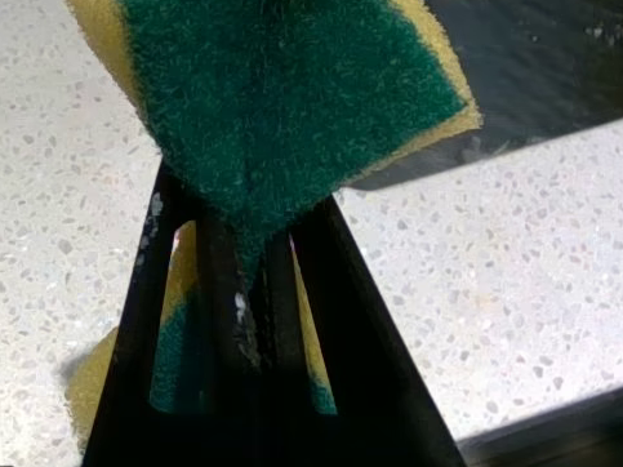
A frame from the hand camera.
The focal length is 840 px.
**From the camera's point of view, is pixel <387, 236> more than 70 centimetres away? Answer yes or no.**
no

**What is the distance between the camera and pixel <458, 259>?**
33.6 centimetres, roughly.

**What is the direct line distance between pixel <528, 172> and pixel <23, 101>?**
The distance is about 20.5 centimetres.

